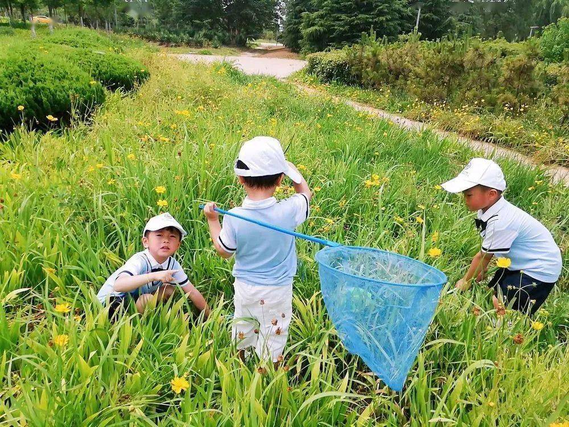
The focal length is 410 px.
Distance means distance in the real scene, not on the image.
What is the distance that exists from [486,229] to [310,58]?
14297mm

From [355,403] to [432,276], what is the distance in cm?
61

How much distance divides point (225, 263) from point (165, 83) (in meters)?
5.25

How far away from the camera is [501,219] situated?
92.6 inches

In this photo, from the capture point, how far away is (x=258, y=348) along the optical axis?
1884mm

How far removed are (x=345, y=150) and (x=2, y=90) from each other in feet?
11.7

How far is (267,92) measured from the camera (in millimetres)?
7645

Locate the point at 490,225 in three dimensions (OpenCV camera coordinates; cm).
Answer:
(118, 7, 237)

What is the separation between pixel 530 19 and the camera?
4188 centimetres

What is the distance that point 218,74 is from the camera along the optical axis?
10.4 m

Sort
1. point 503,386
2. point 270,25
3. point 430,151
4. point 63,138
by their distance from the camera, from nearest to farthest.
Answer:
point 503,386 → point 63,138 → point 430,151 → point 270,25

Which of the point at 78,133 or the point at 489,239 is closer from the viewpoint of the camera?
the point at 489,239

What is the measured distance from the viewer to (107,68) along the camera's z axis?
6656 millimetres

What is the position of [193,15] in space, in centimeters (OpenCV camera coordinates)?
(-766, -1664, 3466)

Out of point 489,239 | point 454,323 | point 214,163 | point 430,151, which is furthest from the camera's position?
point 430,151

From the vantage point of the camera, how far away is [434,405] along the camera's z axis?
1.69 m

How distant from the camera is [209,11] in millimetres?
34656

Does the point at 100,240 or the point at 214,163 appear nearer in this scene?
the point at 100,240

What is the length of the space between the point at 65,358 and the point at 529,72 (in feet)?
27.0

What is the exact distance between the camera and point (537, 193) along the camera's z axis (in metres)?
4.03

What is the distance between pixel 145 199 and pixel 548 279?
2532mm

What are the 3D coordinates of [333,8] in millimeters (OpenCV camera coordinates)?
(2761, -11506, 23172)

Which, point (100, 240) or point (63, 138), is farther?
point (63, 138)
